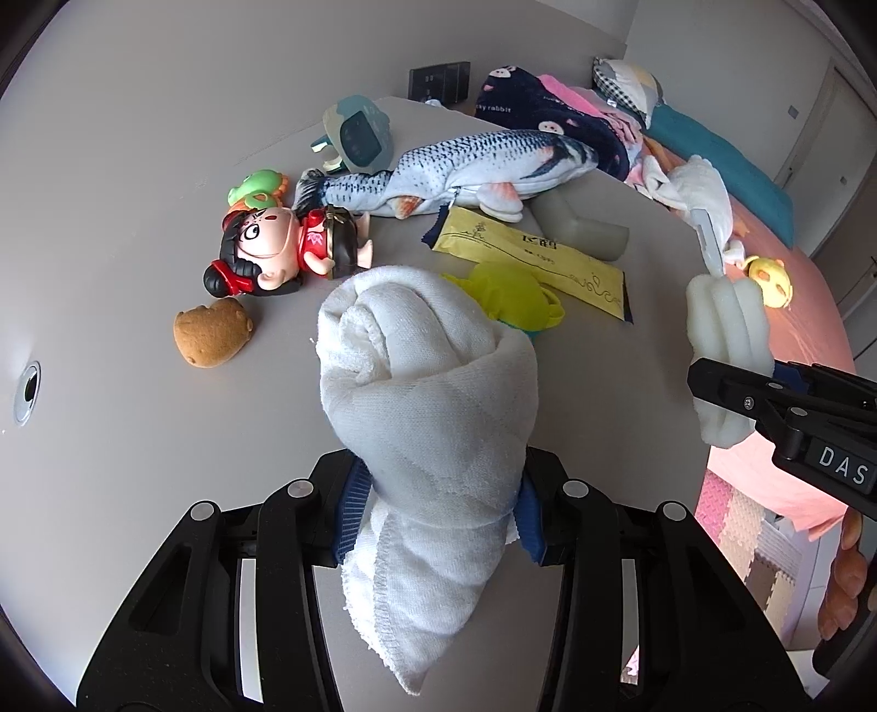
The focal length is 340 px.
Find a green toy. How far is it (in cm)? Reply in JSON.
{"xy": [510, 295], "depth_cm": 16.9}
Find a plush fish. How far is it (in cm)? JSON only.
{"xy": [491, 171], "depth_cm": 20.6}
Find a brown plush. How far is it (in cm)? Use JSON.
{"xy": [208, 334], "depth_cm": 14.5}
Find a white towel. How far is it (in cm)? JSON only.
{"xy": [427, 386], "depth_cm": 7.6}
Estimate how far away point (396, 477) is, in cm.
7.9
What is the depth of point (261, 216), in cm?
15.7
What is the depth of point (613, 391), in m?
0.180
